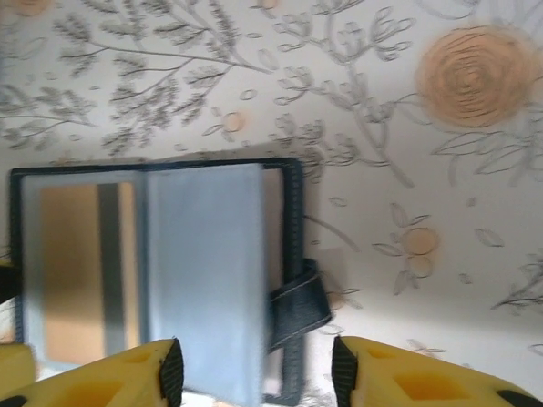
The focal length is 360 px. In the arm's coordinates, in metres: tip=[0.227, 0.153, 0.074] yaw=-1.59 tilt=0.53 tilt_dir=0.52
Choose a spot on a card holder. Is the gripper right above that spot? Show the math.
Card holder: at (299, 305)
Spot straight below the gripper: (293, 308)
Gap right in the image ≈ 0.002 m
Gap up in the image ≈ 0.001 m
Image right, in the arm's axes = (cos(yaw), sin(yaw)) = (cos(-1.59), sin(-1.59)) = (-0.019, -1.000)
Image up, in the arm's axes = (-sin(yaw), cos(yaw)) = (1.000, -0.019)
Move = gap right * image right + gap up * image up = 0.002 * (-0.019, -1.000) + 0.001 * (1.000, -0.019) = (0.001, -0.002) m
Goal = tip + move = (0.227, 0.153) + (0.001, -0.002) = (0.228, 0.151) m
Distance to move = sqrt(0.001^2 + (-0.002)^2) = 0.002 m
Lined up (within 0.02 m)? 0.002 < 0.02, so yes
